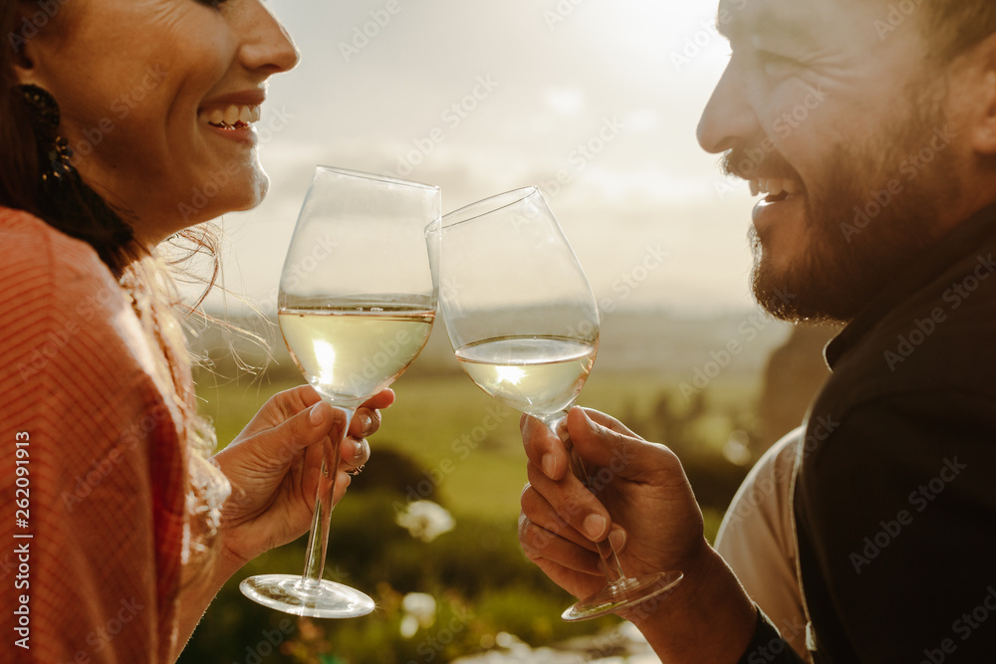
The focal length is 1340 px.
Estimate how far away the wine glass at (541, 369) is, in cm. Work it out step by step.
Edge pixels: (481, 200), (620, 611)
Physical size ≈ 22.5 cm
Size in pixels = √((620 - 481)² + (611 - 200)²) = 434 px
Depth = focal length · physical size / size in pixels = 1340 · 22.5 / 434 = 69.5 cm
